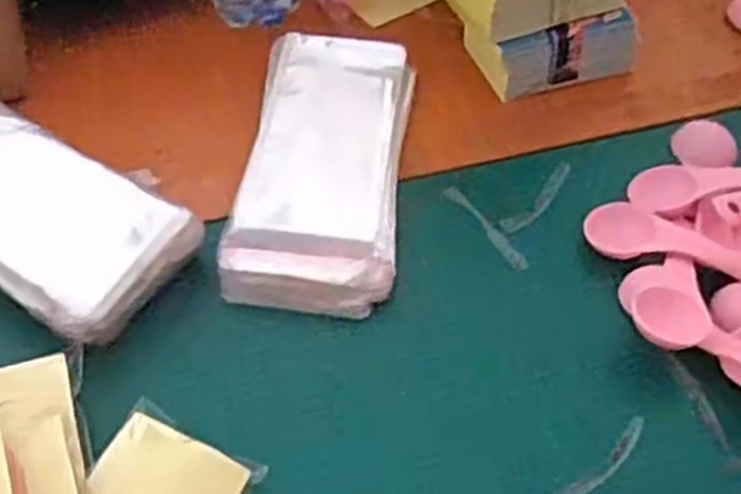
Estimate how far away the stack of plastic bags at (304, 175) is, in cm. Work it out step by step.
Opposite edges: (329, 36), (302, 313)
True span ~ 15.9 cm
Span in pixels = sqrt((329 - 302)**2 + (313 - 36)**2) = 278 px
Focal length ~ 930 px
Depth = focal length * true span / span in pixels = 930 * 15.9 / 278 = 53.2 cm
